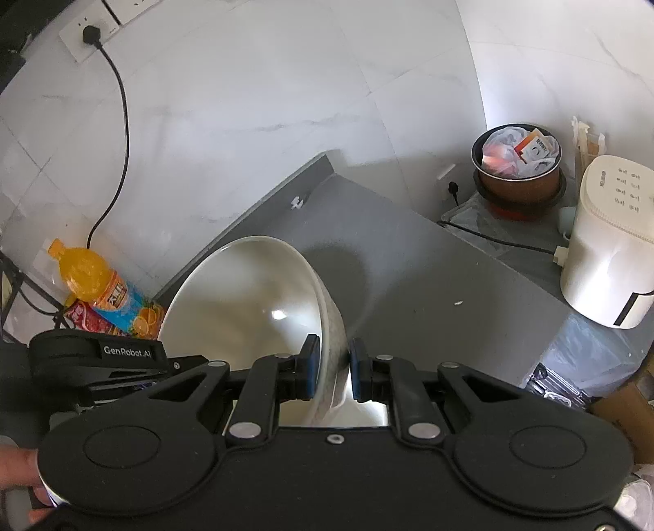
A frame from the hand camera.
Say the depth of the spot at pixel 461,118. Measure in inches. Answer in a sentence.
Seen from the camera, the spot at pixel 461,118 lies at a depth of 28.5 inches.
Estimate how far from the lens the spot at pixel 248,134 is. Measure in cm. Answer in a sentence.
From where the picture was taken, the spot at pixel 248,134 is about 48.2 centimetres away.
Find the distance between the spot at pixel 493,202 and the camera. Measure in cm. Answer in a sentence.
Looking through the camera, the spot at pixel 493,202 is about 62.5 centimetres away.
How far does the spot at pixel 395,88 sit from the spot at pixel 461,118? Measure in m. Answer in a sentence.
The actual distance between the spot at pixel 461,118 and the spot at pixel 395,88 is close to 0.262 metres.
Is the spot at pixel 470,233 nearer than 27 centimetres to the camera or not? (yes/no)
No
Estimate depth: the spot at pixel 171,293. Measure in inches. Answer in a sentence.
Looking through the camera, the spot at pixel 171,293 is about 20.8 inches away.
